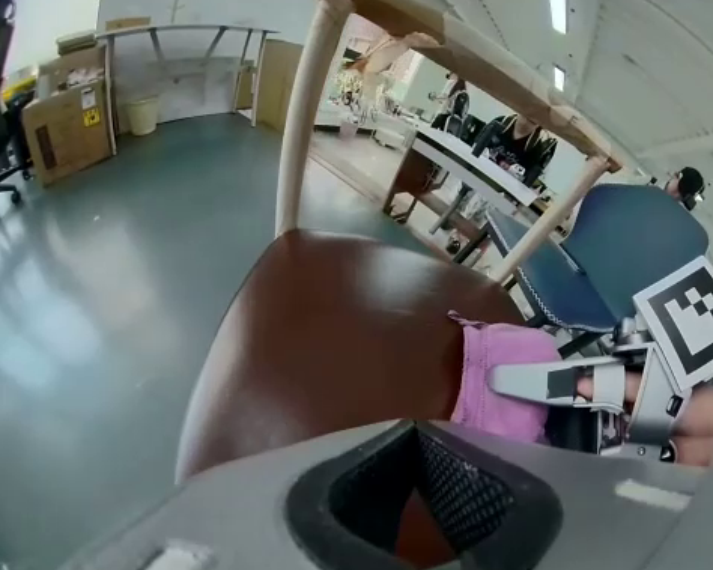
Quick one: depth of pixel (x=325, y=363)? 0.180 m.
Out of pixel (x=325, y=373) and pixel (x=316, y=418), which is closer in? Pixel (x=316, y=418).
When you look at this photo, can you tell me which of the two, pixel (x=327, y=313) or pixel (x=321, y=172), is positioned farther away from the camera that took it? Pixel (x=321, y=172).
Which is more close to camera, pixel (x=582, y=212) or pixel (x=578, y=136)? Pixel (x=578, y=136).
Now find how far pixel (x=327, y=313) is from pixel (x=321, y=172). 1.362 m.
